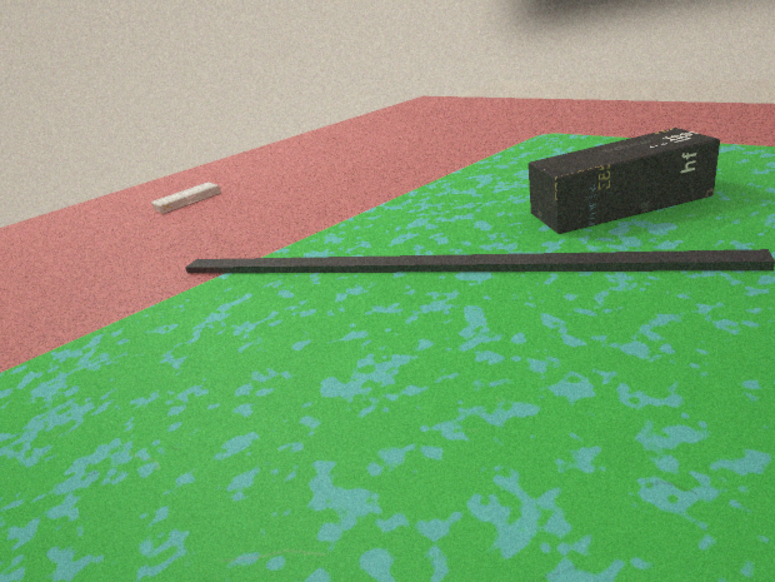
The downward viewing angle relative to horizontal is 28°.
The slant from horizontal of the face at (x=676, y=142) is 1°.
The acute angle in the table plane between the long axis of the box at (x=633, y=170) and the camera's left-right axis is 10°.
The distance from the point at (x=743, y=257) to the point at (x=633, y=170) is 69 mm.
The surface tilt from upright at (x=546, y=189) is 0°.
